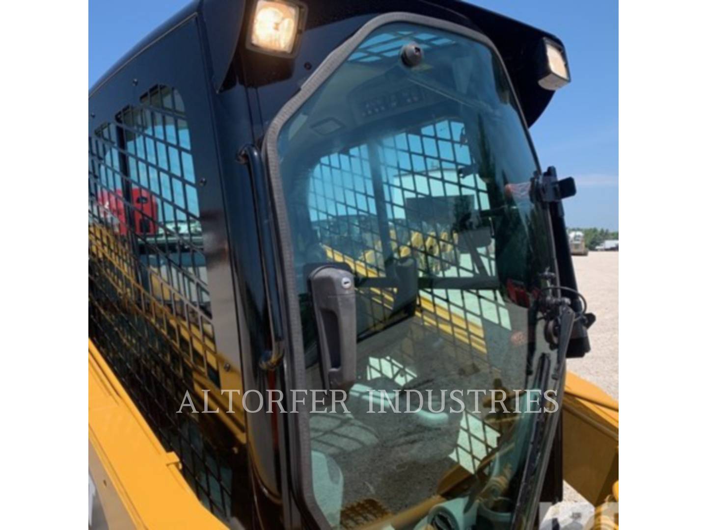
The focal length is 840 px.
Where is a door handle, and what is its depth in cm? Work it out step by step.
Location: (335, 324)
Opposite edges: (329, 265), (340, 389)
Size in pixels = sqrt((340 - 329)^2 + (389 - 265)^2) = 124 px
Actual size ≈ 22.1 cm
Distance from the camera = focal length * actual size / size in pixels = 840 * 22.1 / 124 = 149.7 cm
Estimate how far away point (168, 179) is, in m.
1.675
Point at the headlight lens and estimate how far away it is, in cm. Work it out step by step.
Location: (552, 66)
Opposite edges: (548, 39), (556, 90)
Size in pixels = sqrt((556 - 548)^2 + (90 - 39)^2) = 52 px
Actual size ≈ 12.3 cm
Distance from the camera = focal length * actual size / size in pixels = 840 * 12.3 / 52 = 198.7 cm
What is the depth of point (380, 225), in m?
1.665
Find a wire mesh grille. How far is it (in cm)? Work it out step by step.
Location: (155, 279)
Opposite edges: (127, 107), (219, 516)
Size in pixels = sqrt((219 - 127)^2 + (516 - 107)^2) = 419 px
Actual size ≈ 86.4 cm
Distance from the camera = focal length * actual size / size in pixels = 840 * 86.4 / 419 = 173.2 cm
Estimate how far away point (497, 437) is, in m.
1.845
